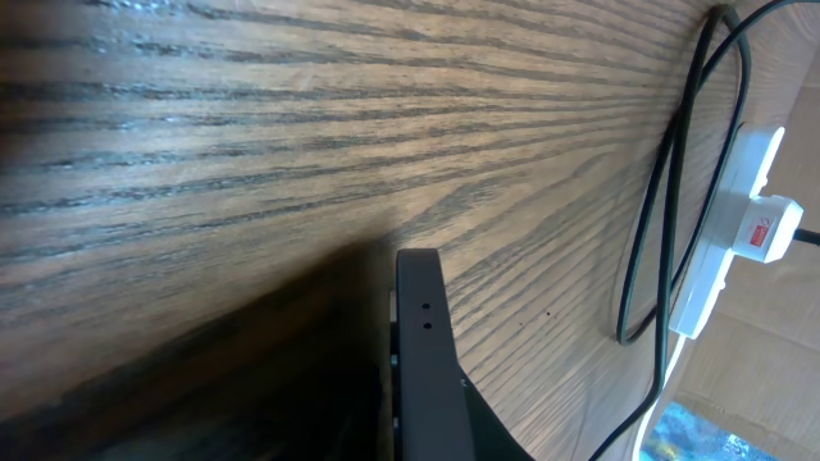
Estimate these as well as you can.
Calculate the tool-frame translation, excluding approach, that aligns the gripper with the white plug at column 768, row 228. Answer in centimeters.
28.9 to the right; 7.2 down
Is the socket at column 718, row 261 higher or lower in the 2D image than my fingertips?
higher
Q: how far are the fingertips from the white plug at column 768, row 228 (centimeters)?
37.6
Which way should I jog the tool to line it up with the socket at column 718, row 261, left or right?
right
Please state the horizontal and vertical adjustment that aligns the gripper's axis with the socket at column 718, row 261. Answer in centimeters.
27.8 to the right; 11.7 down
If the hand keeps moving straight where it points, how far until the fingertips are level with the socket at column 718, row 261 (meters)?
0.253
